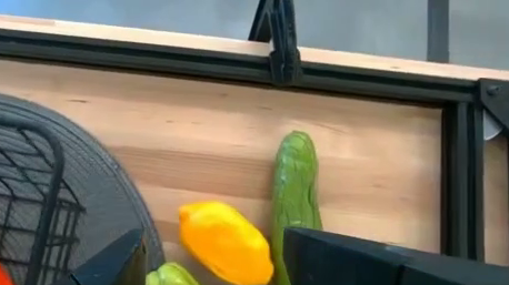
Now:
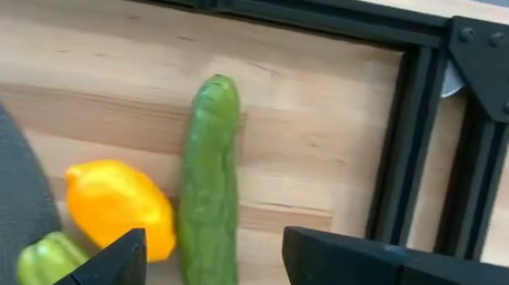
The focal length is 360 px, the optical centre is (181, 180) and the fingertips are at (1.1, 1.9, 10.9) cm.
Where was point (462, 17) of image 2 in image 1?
[486, 78]
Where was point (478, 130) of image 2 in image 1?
out of view
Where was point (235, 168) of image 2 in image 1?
[317, 204]
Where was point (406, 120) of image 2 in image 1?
[457, 161]
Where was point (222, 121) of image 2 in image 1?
[305, 164]
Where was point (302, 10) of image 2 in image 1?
[356, 81]
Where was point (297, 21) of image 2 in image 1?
[352, 89]
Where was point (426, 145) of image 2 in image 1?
[480, 181]
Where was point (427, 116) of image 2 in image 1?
[476, 156]
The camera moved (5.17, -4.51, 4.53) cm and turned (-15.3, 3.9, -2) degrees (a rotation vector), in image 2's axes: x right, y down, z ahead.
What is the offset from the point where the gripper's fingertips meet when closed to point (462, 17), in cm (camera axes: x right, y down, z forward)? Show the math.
In image 1: (486, 78)
Lens distortion: small
Without the rotation = (486, 78) rotated by (15.3, -3.9, 2) degrees = (482, -16)
Disparity in y = -16 − 17 = -33 px
Pixels from centre = -16 − 180 = -196 px
Depth = (focal length × move down − pixels from centre × move ahead) ÷ disparity = (360 × (-4.51) − (-196) × 4.53) ÷ (-33) = (-1623.6 − (-887.88)) ÷ (-33) = -735.72 ÷ (-33) = 22.3 cm
Right of the camera ≈ 17.7 cm
Down from the camera ≈ -10.2 cm
From the fingertips = (right, down, depth) − fingertips = (17.7, -10.2, 22.3) − (1.1, 1.9, 10.9) = (16.6, -12.1, 11.4) cm
Would the fingertips close on that exact spot? no
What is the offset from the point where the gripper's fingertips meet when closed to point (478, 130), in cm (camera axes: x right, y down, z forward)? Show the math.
In image 1: out of view, so can't triangulate
Depth ≈ 24.6 cm
Right of the camera ≈ 20.5 cm
Down from the camera ≈ -3.5 cm
From the fingertips = (right, down, depth) − fingertips = (20.5, -3.5, 24.6) − (1.1, 1.9, 10.9) = (19.4, -5.4, 13.7) cm
Would the fingertips close on that exact spot? no
